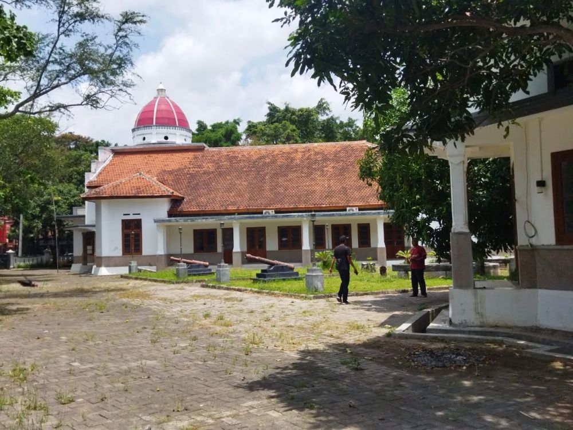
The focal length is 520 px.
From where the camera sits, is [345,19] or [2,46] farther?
[2,46]

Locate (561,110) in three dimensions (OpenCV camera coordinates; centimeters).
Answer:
(396, -149, 753)

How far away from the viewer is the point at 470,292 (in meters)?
8.61

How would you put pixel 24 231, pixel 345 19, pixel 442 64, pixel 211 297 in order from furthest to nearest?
pixel 24 231
pixel 211 297
pixel 442 64
pixel 345 19

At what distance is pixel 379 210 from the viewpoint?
1176 inches

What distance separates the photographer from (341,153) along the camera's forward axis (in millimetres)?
35406

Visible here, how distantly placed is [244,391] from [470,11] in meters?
5.52

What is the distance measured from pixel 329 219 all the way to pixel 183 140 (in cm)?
1836

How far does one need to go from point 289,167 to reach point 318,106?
59.0ft

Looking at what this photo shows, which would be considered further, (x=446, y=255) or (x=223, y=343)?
(x=446, y=255)

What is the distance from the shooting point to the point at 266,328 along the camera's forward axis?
32.3ft

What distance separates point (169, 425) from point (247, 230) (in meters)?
27.2

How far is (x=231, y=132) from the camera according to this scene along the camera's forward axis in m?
57.8

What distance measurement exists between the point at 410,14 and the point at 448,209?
7.33 meters

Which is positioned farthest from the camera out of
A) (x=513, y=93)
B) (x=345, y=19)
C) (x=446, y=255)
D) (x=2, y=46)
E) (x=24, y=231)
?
(x=24, y=231)

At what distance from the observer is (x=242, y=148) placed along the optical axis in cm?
3741

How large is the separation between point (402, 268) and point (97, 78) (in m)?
13.5

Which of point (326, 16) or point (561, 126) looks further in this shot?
point (561, 126)

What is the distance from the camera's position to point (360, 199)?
30.8m

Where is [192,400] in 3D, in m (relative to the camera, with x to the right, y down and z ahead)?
(-0.97, 1.91, 5.41)

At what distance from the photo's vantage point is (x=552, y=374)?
6.08 metres

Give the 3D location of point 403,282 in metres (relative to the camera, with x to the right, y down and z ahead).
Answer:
(3.87, 2.25, 17.39)

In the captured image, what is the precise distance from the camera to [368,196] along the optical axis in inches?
1216
